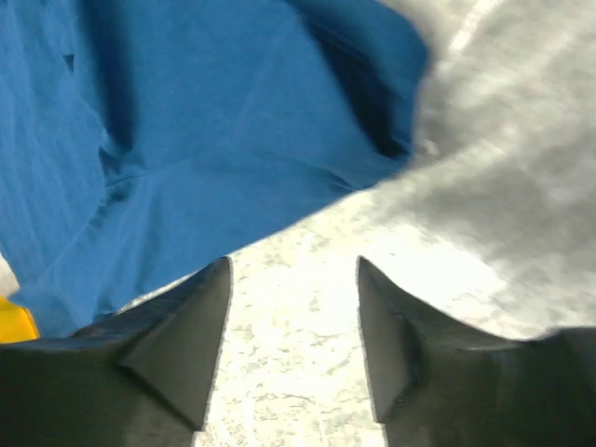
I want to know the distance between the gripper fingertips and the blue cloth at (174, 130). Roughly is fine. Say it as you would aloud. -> Six inches.
